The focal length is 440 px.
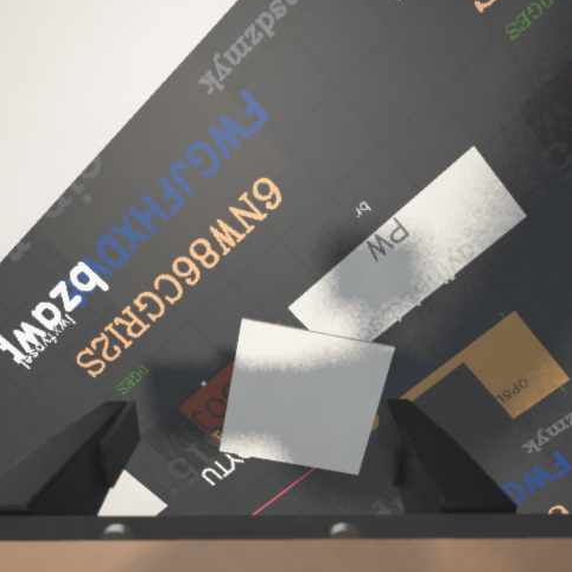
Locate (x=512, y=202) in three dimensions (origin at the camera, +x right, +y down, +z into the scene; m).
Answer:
(0.095, -0.035, 0.183)

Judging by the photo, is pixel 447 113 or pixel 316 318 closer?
pixel 447 113

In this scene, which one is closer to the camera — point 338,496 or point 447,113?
point 447,113

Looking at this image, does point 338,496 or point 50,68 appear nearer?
point 50,68

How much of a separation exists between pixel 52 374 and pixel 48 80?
129 millimetres

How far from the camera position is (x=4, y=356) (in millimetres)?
207

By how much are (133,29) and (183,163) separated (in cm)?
5.2

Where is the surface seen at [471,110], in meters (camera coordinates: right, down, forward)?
(0.074, -0.069, 0.174)

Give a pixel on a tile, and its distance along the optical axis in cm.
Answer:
(304, 395), 20.6 cm

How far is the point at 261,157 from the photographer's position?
18.1cm

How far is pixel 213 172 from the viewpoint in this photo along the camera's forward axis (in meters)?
0.183

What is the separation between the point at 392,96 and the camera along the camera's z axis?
17.4 cm

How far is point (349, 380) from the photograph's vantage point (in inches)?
8.02

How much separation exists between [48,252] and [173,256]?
0.055 metres

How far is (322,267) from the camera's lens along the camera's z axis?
19.2 cm

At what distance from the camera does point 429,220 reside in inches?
7.30

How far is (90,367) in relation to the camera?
0.681 feet

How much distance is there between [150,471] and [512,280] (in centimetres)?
19.9
